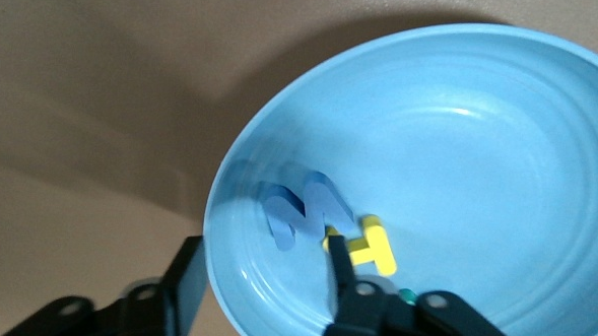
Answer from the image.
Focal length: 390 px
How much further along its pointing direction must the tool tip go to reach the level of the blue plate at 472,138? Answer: Approx. 1.1 cm
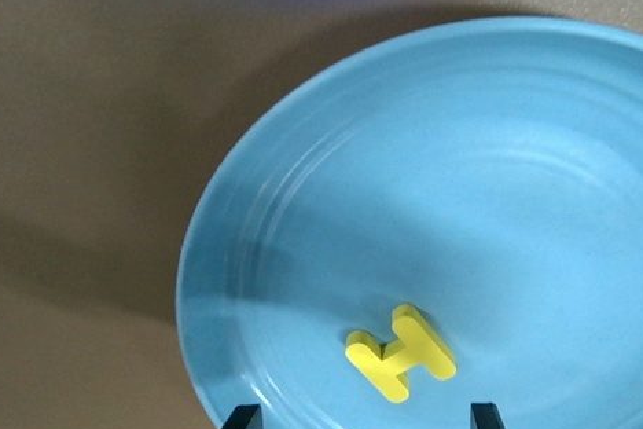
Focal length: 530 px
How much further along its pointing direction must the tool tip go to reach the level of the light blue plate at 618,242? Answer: Approx. 1.4 cm
